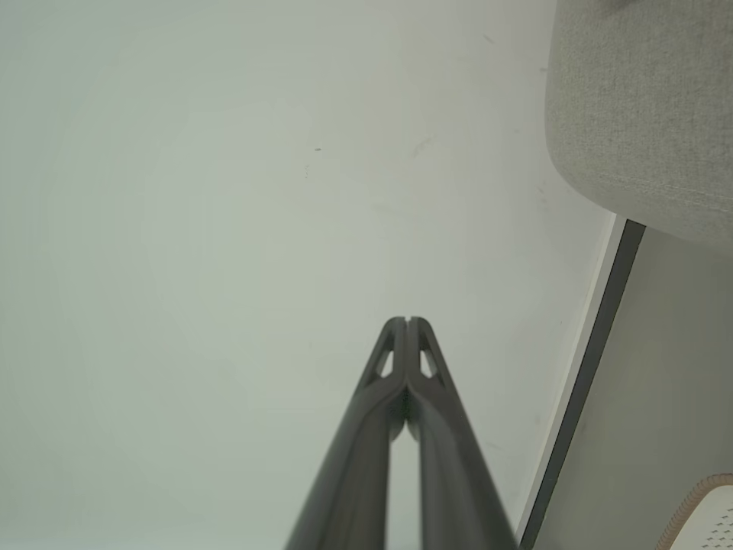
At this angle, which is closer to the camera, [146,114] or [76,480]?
[146,114]

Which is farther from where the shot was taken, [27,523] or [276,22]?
[27,523]

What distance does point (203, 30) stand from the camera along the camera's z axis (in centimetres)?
58.3

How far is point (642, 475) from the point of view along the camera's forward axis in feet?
1.875

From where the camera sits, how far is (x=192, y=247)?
2.270 ft

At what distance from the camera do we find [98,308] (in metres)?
0.740

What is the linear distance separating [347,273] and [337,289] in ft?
0.119

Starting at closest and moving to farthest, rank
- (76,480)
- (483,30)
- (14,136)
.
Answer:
(483,30), (14,136), (76,480)

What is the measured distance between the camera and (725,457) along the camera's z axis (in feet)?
1.399

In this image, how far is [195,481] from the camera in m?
0.879

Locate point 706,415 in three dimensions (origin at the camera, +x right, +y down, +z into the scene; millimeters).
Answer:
(502, 207, 467)

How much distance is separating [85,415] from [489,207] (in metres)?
0.935

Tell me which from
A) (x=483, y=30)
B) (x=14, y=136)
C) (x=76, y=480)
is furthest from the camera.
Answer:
(x=76, y=480)

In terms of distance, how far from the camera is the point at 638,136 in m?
0.222

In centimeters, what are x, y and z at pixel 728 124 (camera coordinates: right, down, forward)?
(17.0, -7.2, 15.6)

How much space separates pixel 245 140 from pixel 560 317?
2.119 ft

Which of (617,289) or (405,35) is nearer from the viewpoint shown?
(405,35)

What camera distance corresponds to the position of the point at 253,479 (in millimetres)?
868

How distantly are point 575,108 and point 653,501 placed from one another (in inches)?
25.89

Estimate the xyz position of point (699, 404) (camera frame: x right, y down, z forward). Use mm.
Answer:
(503, 194, 482)

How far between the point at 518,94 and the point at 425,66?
0.151 meters

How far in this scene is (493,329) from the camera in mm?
708

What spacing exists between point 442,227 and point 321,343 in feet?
1.066
